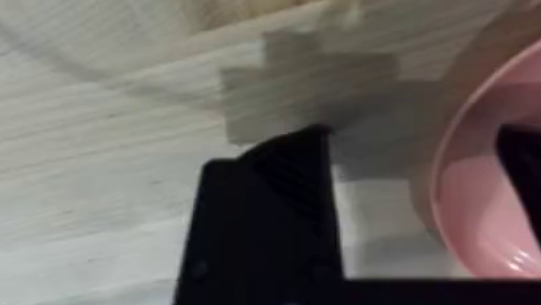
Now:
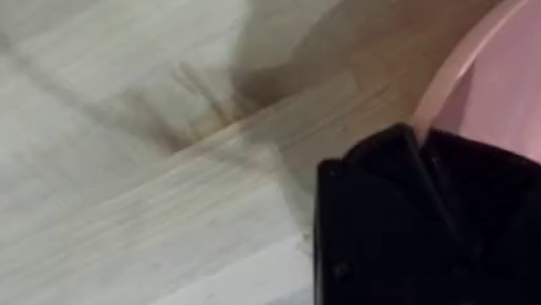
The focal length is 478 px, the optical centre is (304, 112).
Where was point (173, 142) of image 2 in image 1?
[210, 12]
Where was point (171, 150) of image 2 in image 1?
[203, 24]
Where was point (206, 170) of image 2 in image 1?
[252, 67]
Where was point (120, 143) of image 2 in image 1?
out of view
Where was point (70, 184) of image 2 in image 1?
[42, 44]
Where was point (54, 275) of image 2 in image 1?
[12, 167]
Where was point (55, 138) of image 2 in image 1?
out of view
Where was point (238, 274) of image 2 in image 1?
hidden
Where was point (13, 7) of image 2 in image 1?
out of view
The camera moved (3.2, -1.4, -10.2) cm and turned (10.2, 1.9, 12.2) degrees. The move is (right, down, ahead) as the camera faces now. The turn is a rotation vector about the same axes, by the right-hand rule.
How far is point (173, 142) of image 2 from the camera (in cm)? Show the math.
Same point in image 1: (210, 12)
Lens distortion: small
Corrected for the turn = (210, 12) rotated by (-10.2, -1.9, -12.2) degrees = (185, 121)
Parallax in y = 121 - 142 = -21 px
Pixels from centre = 121 - 112 = 9 px
Depth = (focal length * move down - pixels from centre * move ahead) / parallax = (478 * (-1.4) - 9 * (-10.2)) / (-21) = (-669.2 - (-91.8)) / (-21) = -577.4 / (-21) = 27.5 cm
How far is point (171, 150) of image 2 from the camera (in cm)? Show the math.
Same point in image 1: (203, 24)
Lens distortion: small
Corrected for the turn = (203, 24) rotated by (-10.2, -1.9, -12.2) degrees = (180, 134)
Parallax in y = 134 - 150 = -16 px
Pixels from centre = 134 - 112 = 22 px
Depth = (focal length * move down - pixels from centre * move ahead) / parallax = (478 * (-1.4) - 22 * (-10.2)) / (-16) = (-669.2 - (-224.4)) / (-16) = -444.8 / (-16) = 27.8 cm
